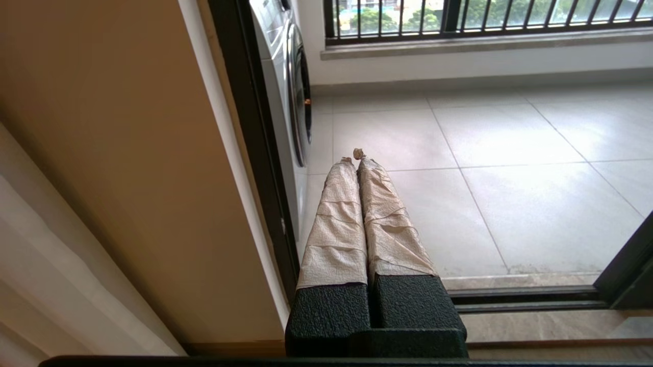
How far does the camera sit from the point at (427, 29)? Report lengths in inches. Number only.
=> 80.7
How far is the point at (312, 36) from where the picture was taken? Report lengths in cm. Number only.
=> 196.3
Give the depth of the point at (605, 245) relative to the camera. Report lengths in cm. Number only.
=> 117.5
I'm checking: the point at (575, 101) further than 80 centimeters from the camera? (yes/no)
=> yes
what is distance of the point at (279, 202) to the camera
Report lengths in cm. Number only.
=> 68.2
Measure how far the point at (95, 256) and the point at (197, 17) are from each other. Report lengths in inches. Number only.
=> 16.7
